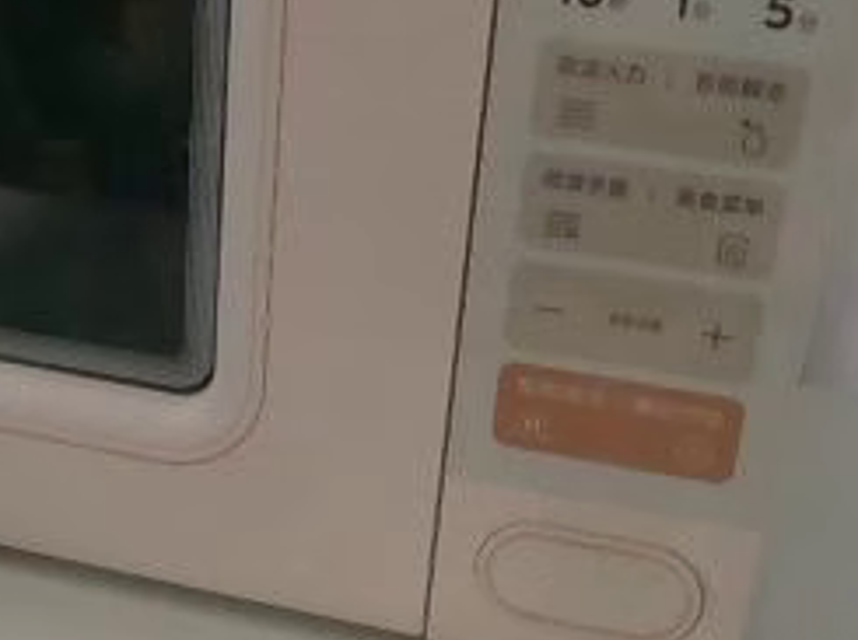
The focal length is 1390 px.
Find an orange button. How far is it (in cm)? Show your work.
Position in the image: (674, 431)
Opposite edges: (499, 402), (737, 443)
Size in pixels = √((737 − 499)² + (443 − 402)²) = 242 px
True size ≈ 5.7 cm
Depth = focal length × true size ÷ size in pixels = 1390 × 5.7 ÷ 242 = 32.7 cm
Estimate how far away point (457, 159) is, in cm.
32.1
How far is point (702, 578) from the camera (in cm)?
34.3
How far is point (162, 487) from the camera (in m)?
0.378
